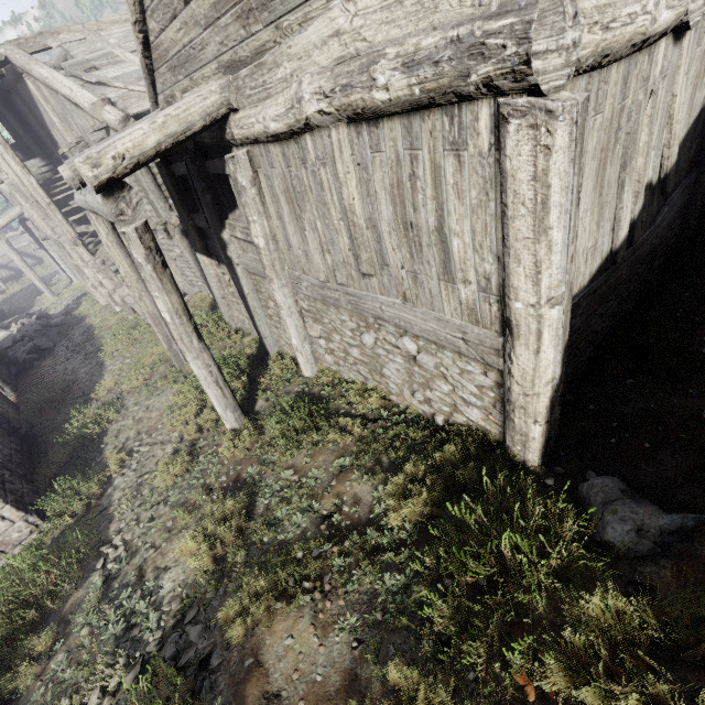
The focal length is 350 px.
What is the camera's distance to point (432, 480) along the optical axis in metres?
4.27

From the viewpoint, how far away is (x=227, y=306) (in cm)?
1107

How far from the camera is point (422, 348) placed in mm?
4734

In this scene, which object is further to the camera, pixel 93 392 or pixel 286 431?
pixel 93 392

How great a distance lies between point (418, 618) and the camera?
10.7 feet

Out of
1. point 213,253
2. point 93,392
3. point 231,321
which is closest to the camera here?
point 213,253

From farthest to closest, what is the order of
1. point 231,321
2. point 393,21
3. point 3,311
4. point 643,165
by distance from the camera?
point 3,311, point 231,321, point 643,165, point 393,21

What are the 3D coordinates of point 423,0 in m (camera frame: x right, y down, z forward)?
(0.51, -2.55, 2.55)

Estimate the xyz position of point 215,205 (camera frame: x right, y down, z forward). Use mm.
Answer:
(-2872, -3080, 7383)

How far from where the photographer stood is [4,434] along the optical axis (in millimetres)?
10469

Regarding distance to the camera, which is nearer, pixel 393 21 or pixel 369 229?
pixel 393 21

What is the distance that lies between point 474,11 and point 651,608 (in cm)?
436

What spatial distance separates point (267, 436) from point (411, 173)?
210 inches

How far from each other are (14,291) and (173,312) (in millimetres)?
41164

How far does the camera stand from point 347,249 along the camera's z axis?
481 cm

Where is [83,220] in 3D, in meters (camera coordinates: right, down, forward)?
(-13.78, -6.73, 18.03)

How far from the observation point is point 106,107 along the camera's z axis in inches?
405

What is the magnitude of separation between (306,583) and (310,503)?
47.5 inches

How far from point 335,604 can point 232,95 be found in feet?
21.8

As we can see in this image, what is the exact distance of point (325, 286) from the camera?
19.0 ft

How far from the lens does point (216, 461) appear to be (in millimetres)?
6926

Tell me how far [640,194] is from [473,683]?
5.06 metres
